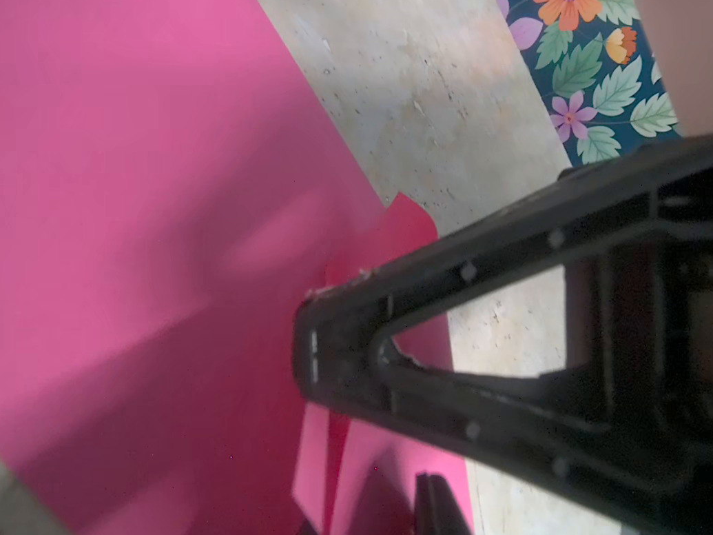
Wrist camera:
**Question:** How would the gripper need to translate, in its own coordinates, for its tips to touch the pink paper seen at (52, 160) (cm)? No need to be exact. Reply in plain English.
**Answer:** To get to the pink paper seen at (52, 160): 8 centimetres to the left, 6 centimetres up and 4 centimetres forward.

